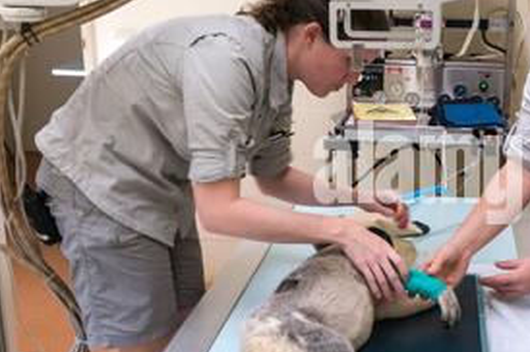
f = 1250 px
Compute the depth of the white towel under koala in camera coordinates. Give it in m. Just the number.
Answer: 2.51
